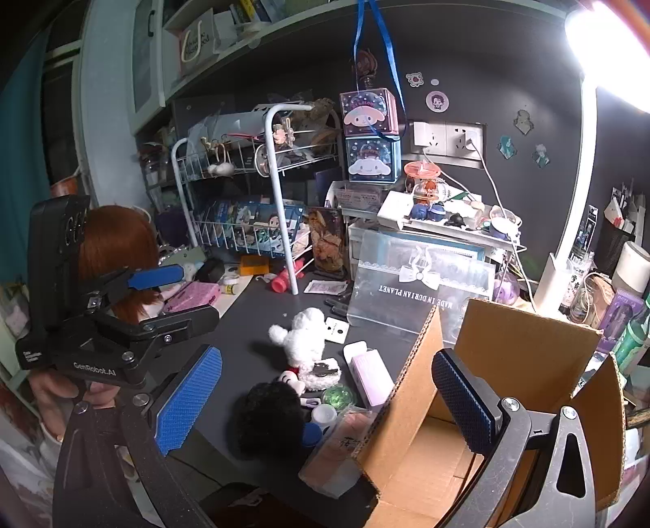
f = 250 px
Could you estimate how far the point at <481, 138> is from the camera? Answer in inches. A rough figure will do.
=> 15 inches
I want the one farther from the camera, the point at <308, 457> or the point at <429, 159>.
=> The point at <429, 159>
The point at <400, 277> and the point at <280, 78>: which is further from the camera?
=> The point at <280, 78>
From where the camera sits, does the point at <445, 263> lie nearer than the point at <259, 434>? Reply YES or NO.
=> NO
The point at <400, 277> from the point at <280, 78>, distance? Answer in inches. A rough figure will do.
=> 23 inches
